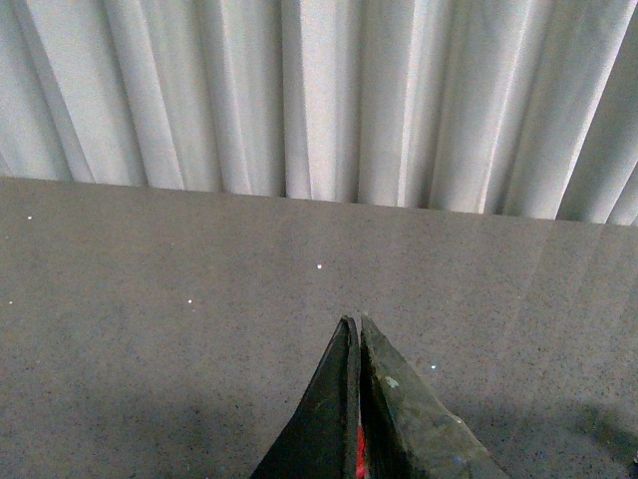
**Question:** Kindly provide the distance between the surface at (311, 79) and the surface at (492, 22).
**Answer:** 25.8 centimetres.

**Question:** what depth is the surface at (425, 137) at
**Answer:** 67.6 centimetres.

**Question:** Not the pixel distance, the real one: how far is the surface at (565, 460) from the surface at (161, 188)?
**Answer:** 76.0 centimetres.

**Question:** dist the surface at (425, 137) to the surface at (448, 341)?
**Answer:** 38.0 centimetres.

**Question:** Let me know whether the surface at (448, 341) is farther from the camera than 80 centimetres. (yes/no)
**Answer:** No.

